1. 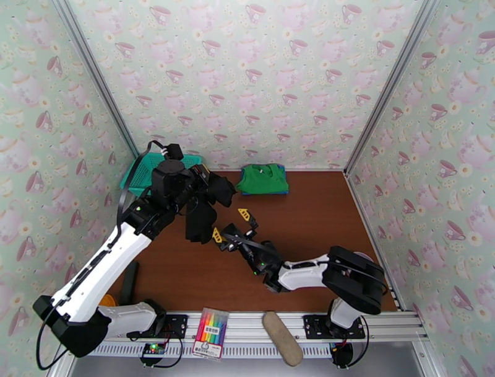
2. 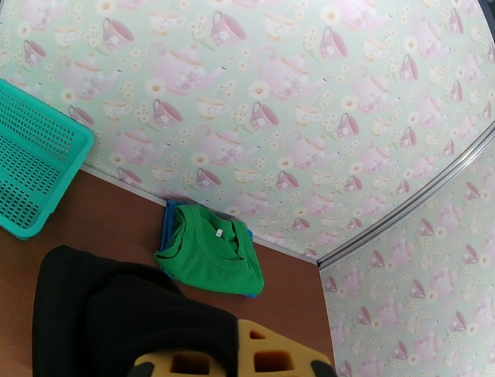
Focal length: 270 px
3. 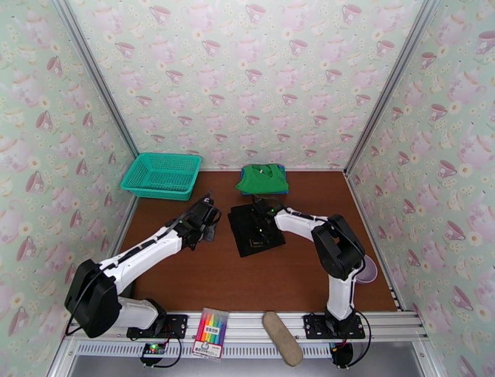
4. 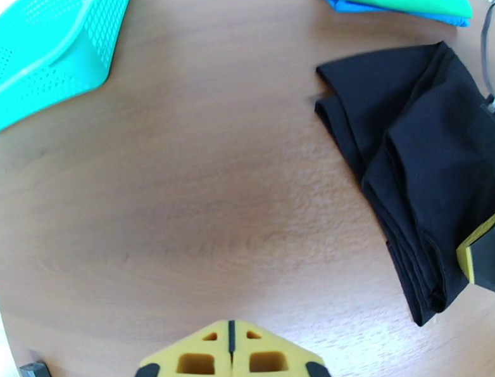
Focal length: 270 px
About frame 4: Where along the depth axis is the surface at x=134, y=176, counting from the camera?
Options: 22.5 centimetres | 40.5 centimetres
22.5 centimetres
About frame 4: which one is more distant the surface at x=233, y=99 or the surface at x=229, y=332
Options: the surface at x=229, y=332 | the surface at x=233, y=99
the surface at x=233, y=99
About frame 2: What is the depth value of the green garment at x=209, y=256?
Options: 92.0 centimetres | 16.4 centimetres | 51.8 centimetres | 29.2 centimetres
51.8 centimetres
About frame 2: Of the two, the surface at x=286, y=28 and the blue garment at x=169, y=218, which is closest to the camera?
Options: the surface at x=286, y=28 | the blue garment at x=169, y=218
the surface at x=286, y=28
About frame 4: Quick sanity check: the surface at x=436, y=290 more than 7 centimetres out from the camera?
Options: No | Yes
Yes
